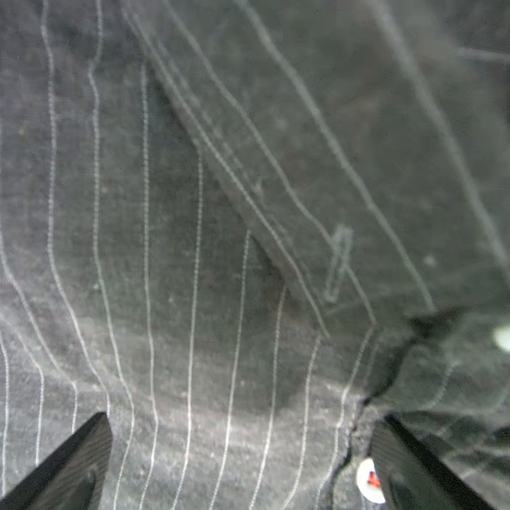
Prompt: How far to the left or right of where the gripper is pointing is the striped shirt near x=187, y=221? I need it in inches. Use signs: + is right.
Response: -0.6

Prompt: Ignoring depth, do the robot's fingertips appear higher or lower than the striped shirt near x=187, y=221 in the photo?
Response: lower

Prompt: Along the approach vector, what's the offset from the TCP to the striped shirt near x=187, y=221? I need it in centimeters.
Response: 2.7

